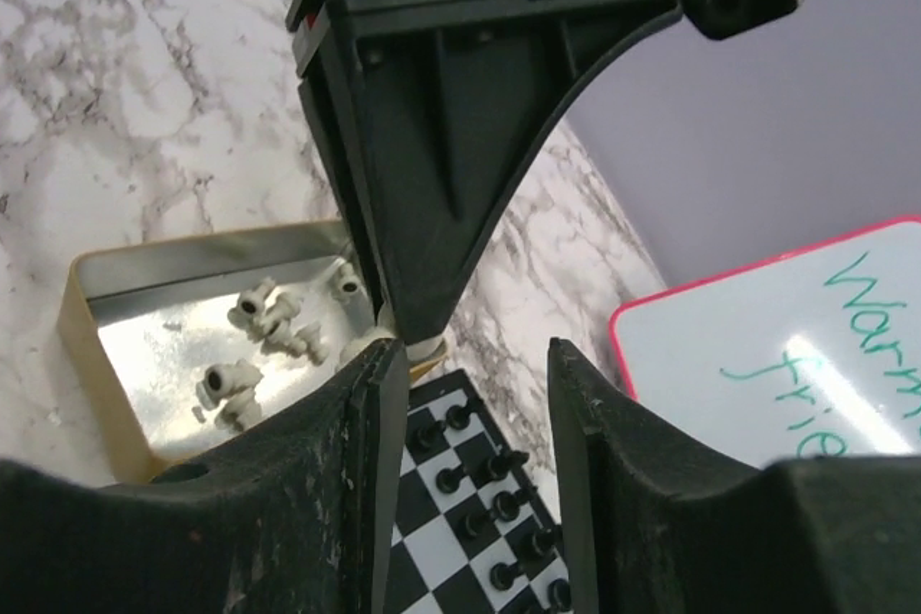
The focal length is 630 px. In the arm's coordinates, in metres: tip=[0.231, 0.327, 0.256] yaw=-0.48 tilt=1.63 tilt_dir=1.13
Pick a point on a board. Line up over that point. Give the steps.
Board: pixel (445, 560)
Where the gripper would land: (188, 602)
Gap right in the picture ≈ 0.126 m
Gap up in the picture ≈ 0.039 m
Picture right, in the arm's axes = (cos(yaw), sin(yaw)) = (cos(-0.48), sin(-0.48)) = (0.887, -0.462)
Picture up, in the arm's axes = (-sin(yaw), cos(yaw)) = (0.462, 0.887)
Move = gap right · picture right + gap up · picture up = 0.126 · (0.887, -0.462) + 0.039 · (0.462, 0.887) = (0.130, -0.024) m
Goal = tip + move = (0.231, 0.327) + (0.130, -0.024) = (0.361, 0.303) m
Length of the move = √(0.130² + (-0.024)²) = 0.132 m
Lined up already (within 0.02 m)? 0.132 ≥ 0.02, so no
